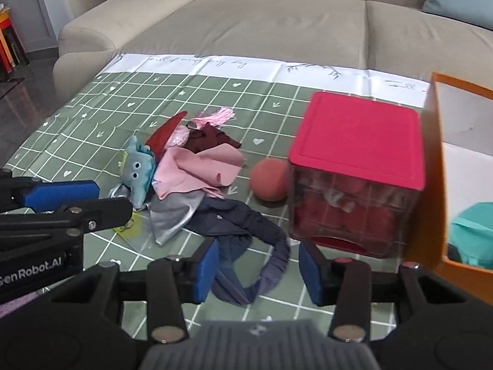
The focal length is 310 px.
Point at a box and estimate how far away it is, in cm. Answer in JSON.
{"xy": [357, 174], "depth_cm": 23.4}
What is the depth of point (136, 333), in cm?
25.3
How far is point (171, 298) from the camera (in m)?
0.070
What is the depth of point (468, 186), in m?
0.348
